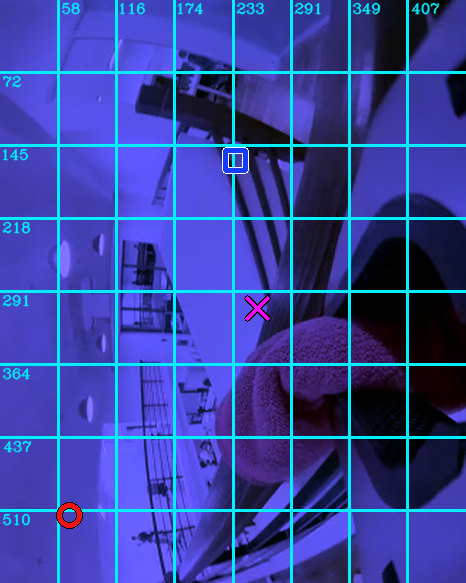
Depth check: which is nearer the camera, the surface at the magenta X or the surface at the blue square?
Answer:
the surface at the blue square
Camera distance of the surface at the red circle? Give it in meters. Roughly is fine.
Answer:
2.1 m
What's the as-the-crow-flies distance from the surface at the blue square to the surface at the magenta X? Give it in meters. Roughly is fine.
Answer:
1.2 m
